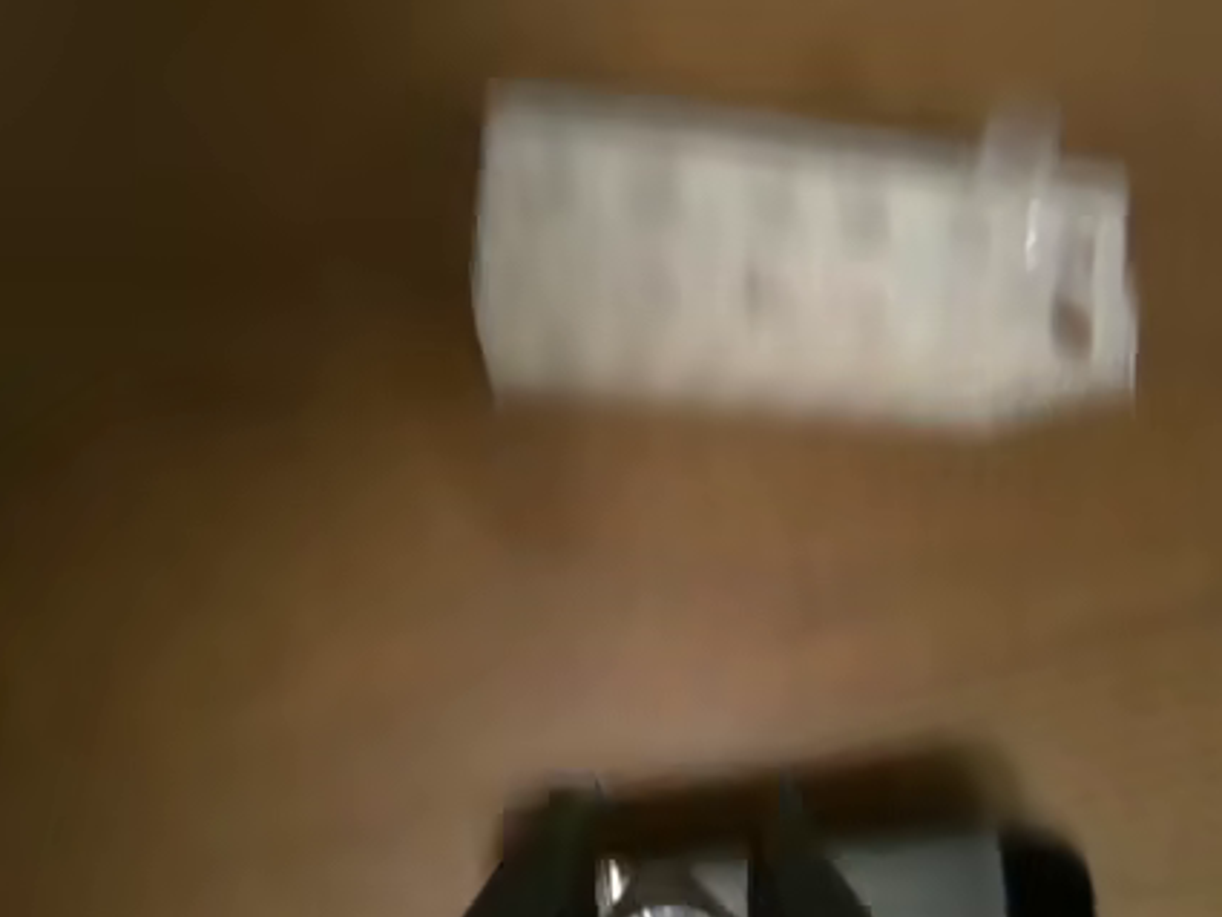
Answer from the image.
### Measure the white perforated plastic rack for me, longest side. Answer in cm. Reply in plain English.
I'd say 18.1 centimetres.

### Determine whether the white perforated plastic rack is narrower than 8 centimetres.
no

